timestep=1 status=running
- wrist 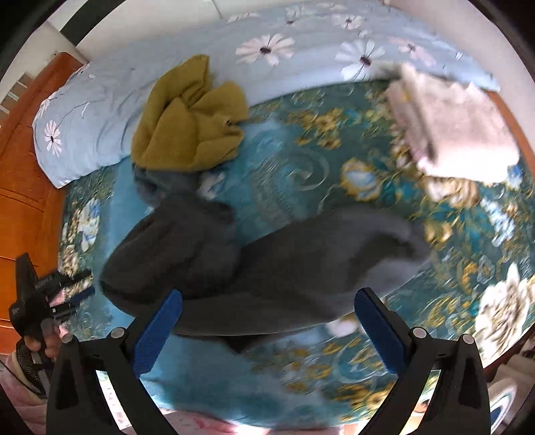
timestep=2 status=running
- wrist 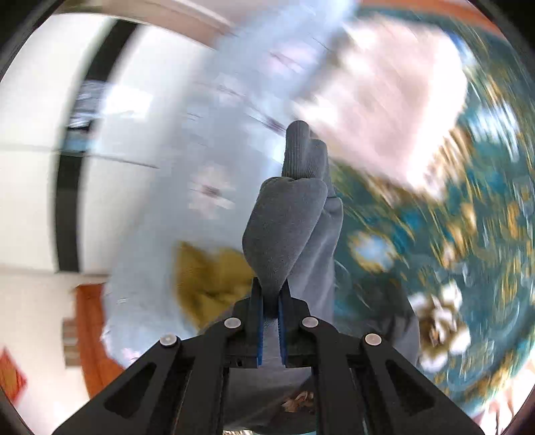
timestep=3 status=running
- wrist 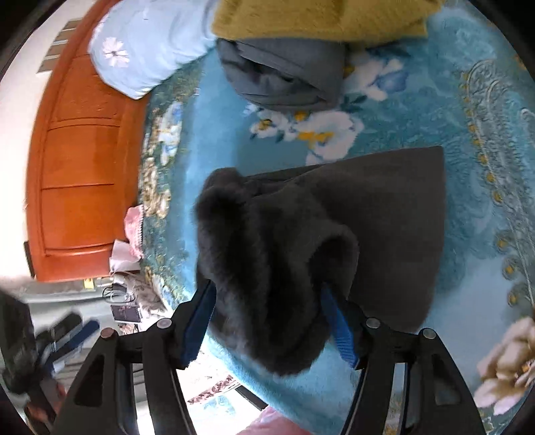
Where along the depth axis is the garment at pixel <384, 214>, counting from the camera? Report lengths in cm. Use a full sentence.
The photo places the garment at pixel <384, 214> at a depth of 15.0cm.

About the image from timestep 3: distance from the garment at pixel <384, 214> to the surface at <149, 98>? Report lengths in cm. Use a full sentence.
The surface at <149, 98> lies at a distance from the garment at pixel <384, 214> of about 102.6cm.

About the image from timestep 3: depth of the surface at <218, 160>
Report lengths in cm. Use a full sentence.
In camera coordinates, the surface at <218, 160> has a depth of 34.3cm.

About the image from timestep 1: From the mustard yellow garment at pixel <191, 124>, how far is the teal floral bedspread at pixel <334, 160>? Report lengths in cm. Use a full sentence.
The direct distance between the mustard yellow garment at pixel <191, 124> and the teal floral bedspread at pixel <334, 160> works out to 30.9cm.

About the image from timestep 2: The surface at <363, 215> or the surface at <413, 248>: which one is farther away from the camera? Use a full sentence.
Of the surface at <363, 215> and the surface at <413, 248>, the more distant from the viewpoint is the surface at <363, 215>.

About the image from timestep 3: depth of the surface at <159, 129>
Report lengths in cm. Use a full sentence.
The distance between the camera and the surface at <159, 129> comes out to 57.4cm.

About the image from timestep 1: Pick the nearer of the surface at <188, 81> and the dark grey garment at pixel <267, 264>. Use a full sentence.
Comparing the surface at <188, 81> with the dark grey garment at pixel <267, 264>, the nearer to the camera is the dark grey garment at pixel <267, 264>.

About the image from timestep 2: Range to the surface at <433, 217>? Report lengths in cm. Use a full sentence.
The photo places the surface at <433, 217> at a depth of 24.4cm.

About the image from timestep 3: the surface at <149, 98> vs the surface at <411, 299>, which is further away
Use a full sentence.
Given the surface at <149, 98> and the surface at <411, 299>, the farther one from the lens is the surface at <149, 98>.

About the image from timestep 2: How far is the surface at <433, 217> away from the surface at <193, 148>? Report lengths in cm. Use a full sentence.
Measured point to point, the surface at <433, 217> and the surface at <193, 148> are 76.8cm apart.

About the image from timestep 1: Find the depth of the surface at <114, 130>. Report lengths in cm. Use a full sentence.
The range from the camera to the surface at <114, 130> is 47.9cm.

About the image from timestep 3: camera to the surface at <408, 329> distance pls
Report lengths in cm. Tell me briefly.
The camera depth at the surface at <408, 329> is 13.9cm.

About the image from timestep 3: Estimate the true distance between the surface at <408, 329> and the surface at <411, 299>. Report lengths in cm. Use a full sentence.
The real-world distance between the surface at <408, 329> and the surface at <411, 299> is approximately 3.1cm.

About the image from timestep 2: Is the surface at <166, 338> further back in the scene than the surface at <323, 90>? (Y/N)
N

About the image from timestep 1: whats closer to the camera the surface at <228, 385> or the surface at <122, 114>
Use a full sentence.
Comparing the surface at <228, 385> with the surface at <122, 114>, the nearer to the camera is the surface at <228, 385>.

